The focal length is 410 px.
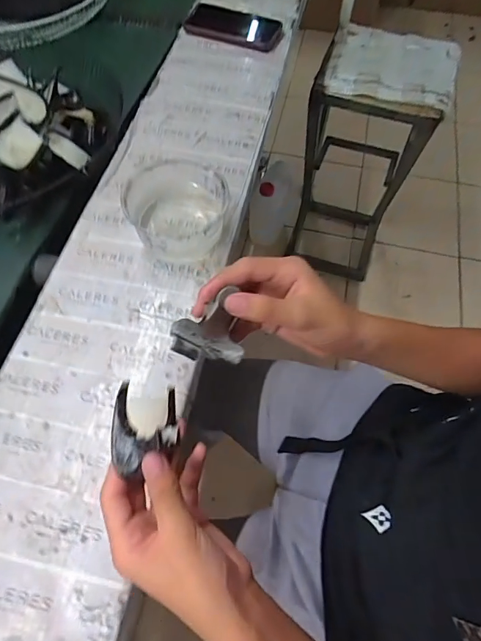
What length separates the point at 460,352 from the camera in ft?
1.306

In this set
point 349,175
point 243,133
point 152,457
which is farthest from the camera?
point 349,175

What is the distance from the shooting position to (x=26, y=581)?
0.340 m

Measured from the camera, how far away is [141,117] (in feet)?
1.971

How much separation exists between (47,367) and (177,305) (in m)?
0.150

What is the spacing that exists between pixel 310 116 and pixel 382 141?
1.322ft

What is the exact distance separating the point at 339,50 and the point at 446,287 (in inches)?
34.90

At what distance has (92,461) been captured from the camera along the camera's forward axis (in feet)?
1.265

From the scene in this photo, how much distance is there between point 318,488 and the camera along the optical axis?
0.455 m

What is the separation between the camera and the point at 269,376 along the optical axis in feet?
1.973

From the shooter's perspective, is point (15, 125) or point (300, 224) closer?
point (15, 125)

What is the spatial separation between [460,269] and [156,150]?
1.305m

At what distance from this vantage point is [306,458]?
1.552 feet

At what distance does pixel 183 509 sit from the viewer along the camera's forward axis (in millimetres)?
290

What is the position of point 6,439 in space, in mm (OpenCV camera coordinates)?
(-224, 114, 392)

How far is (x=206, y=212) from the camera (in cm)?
49.9

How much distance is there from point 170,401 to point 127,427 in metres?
0.039

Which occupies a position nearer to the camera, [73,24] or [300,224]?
[73,24]

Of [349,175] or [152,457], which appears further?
[349,175]

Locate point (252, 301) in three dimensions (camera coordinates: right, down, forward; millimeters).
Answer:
(9, -14, 316)

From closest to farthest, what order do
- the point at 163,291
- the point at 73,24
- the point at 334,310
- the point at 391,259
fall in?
the point at 334,310
the point at 163,291
the point at 73,24
the point at 391,259

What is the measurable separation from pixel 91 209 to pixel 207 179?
0.519 feet

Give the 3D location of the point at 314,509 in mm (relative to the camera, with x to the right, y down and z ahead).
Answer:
(81, 206, 448)
